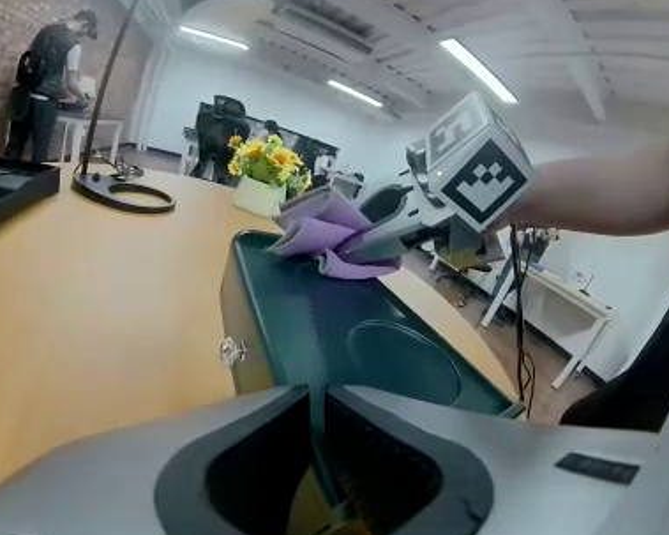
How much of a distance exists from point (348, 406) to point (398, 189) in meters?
0.22

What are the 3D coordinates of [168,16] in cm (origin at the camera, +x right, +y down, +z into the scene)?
(-271.2, -407.5, 282.6)

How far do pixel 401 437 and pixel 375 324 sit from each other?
0.14 meters

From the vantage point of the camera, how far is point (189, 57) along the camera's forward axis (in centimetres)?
374.4

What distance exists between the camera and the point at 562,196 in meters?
0.21

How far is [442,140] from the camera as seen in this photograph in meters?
0.19

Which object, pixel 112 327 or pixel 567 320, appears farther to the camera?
pixel 567 320

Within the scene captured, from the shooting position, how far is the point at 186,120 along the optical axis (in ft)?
13.85

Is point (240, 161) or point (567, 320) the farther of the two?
point (567, 320)

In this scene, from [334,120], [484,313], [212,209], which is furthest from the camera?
[334,120]

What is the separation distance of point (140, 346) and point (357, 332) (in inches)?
6.80

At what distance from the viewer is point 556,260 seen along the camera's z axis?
258.2cm

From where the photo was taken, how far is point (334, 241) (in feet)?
0.88

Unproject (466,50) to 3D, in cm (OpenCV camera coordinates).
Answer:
(124.9, -197.1, 187.1)

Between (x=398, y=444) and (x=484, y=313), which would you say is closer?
(x=398, y=444)

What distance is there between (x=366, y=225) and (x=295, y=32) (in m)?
4.46

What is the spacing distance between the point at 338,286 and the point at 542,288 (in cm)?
350.0

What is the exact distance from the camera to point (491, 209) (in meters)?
0.19

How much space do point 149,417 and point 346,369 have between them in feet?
0.43

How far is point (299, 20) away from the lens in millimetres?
2778

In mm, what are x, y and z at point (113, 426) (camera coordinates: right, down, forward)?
(-133, 101, 123)

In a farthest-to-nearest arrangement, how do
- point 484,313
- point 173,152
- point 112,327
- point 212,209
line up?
point 173,152 > point 484,313 > point 212,209 > point 112,327

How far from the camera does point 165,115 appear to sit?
404.2 cm
